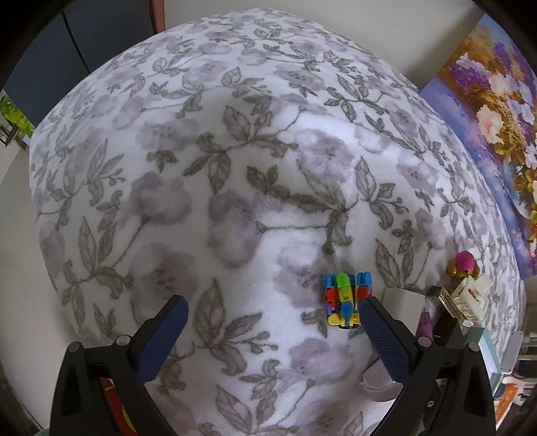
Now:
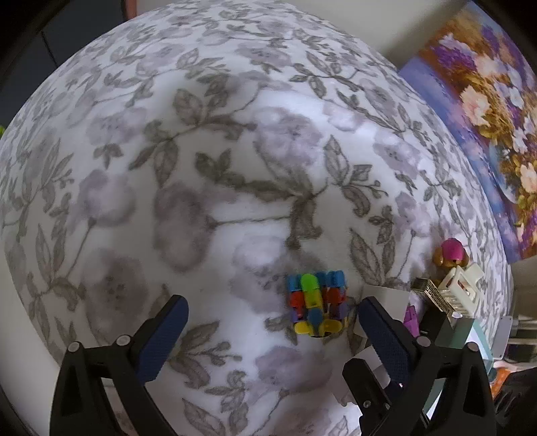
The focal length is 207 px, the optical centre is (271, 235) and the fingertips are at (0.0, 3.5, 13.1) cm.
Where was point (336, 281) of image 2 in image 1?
[365, 280]
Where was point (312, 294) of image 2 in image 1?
[345, 290]
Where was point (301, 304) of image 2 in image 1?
[335, 298]
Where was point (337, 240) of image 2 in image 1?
[365, 248]
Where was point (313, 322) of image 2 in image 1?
[345, 314]
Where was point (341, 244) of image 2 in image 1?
[368, 252]
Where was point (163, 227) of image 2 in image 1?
[218, 228]
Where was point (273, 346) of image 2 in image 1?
[306, 338]
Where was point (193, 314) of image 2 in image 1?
[240, 306]
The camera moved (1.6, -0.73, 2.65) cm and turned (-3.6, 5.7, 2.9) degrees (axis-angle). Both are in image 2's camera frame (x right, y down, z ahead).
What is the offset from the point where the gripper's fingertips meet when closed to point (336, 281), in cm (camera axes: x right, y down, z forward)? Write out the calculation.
Match in image 1: (365, 280)
Lens distortion: too large to triangulate
Depth by eye: about 12.1 cm
Right of the camera: about 4.0 cm
Down from the camera: about 2.8 cm
From the fingertips = (right, down, depth) - fingertips = (4.0, 2.8, 12.1) - (0.0, 3.5, 13.1) = (4.0, -0.7, -1.0) cm
Between the fingers? maybe
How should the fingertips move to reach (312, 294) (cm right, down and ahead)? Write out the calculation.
Match in image 1: (345, 290)
Lens distortion: small
Corrected for the turn = (345, 290) rotated by (3.6, -5.7, -2.9) degrees = (324, 272)
Disparity in y = 272 - 294 = -22 px
Pixels from centre = 272 - 235 = 37 px
Depth = (focal length * move down - pixels from centre * move ahead) / disparity = (207 * (-0.73) - 37 * 2.65) / (-22) = (-151.11 - 98.05) / (-22) = -249.16 / (-22) = 11.3 cm
Right of the camera: about 2.3 cm
Down from the camera: about 3.4 cm
From the fingertips = (right, down, depth) - fingertips = (2.3, 3.4, 11.3) - (0.0, 3.5, 13.1) = (2.3, -0.1, -1.8) cm
Between the fingers? maybe
